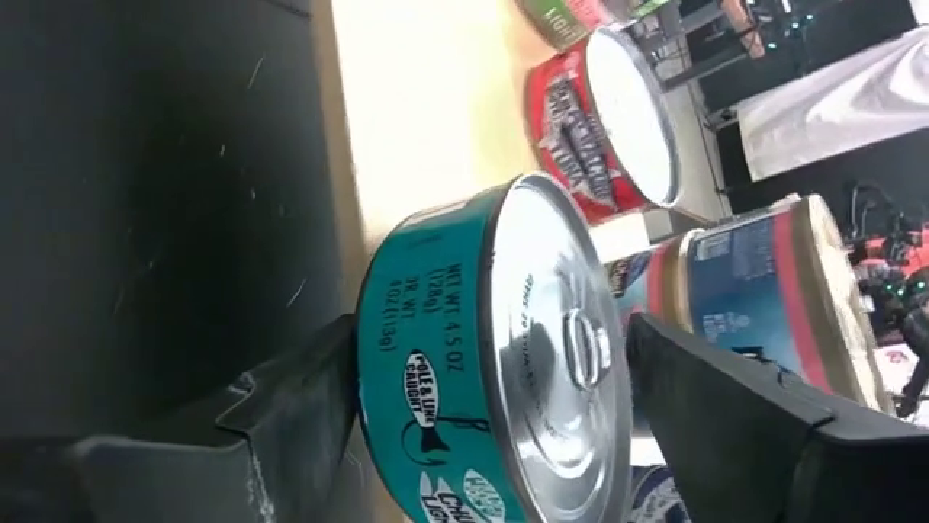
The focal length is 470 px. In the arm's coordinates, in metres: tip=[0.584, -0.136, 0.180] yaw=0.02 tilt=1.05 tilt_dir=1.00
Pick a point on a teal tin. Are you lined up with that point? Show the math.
Teal tin: pixel (495, 372)
Spot straight below the gripper: (509, 337)
Gap right in the picture ≈ -0.016 m
Gap up in the picture ≈ -0.012 m
Picture right, in the arm's axes = (cos(yaw), sin(yaw)) = (cos(0.02), sin(0.02)) = (1.000, 0.020)
Picture up, in the arm's axes = (-sin(yaw), cos(yaw)) = (-0.020, 1.000)
Move = gap right × picture right + gap up × picture up = -0.016 × (1.000, 0.020) + (-0.012) × (-0.020, 1.000) = (-0.016, -0.012) m
New position = tip + move = (0.584, -0.136) + (-0.016, -0.012) = (0.568, -0.148) m
Length of the move = √((-0.016)² + (-0.012)²) = 0.02000 m
Lined up (within 0.02 m)? 0.02000 ≥ 0.02, so no
